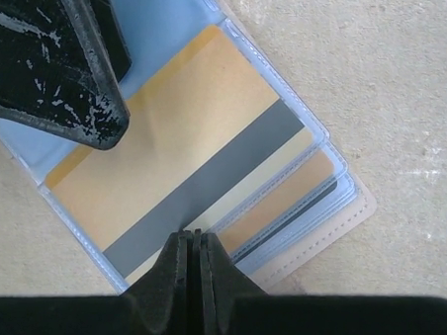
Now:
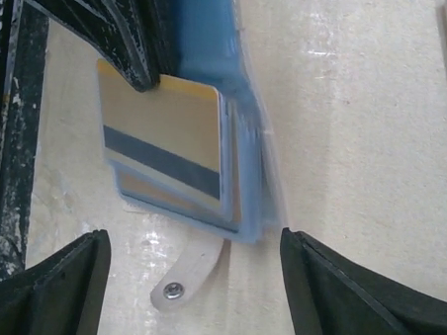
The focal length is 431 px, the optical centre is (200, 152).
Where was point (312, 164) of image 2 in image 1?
[317, 247]
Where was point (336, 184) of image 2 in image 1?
[353, 269]
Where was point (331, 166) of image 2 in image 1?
[344, 246]
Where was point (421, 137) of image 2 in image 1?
out of view
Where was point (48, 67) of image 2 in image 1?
out of view
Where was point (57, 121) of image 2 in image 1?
out of view
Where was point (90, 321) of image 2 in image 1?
on the gripper
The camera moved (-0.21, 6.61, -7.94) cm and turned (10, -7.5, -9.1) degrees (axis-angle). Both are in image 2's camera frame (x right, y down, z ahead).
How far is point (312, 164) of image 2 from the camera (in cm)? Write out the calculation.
Match in image 1: (317, 247)
Lens distortion: small
Without the rotation = (317, 247) rotated by (-10, 7.5, 9.1) degrees = (365, 361)
Disparity in y = 361 - 164 = 197 px
Pixels from centre = 361 - 152 = 209 px
Depth = (focal length * move down - pixels from centre * move ahead) / disparity = (431 * 6.61 - 209 * (-7.94)) / 197 = (2848.91 - (-1659.46)) / 197 = 4508.37 / 197 = 22.9 cm
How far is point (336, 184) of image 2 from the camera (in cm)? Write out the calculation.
Match in image 1: (353, 269)
Lens distortion: small
Without the rotation = (353, 269) rotated by (-10, 7.5, 9.1) degrees = (404, 396)
Disparity in y = 396 - 184 = 212 px
Pixels from centre = 396 - 152 = 244 px
Depth = (focal length * move down - pixels from centre * move ahead) / disparity = (431 * 6.61 - 244 * (-7.94)) / 212 = (2848.91 - (-1937.36)) / 212 = 4786.27 / 212 = 22.6 cm
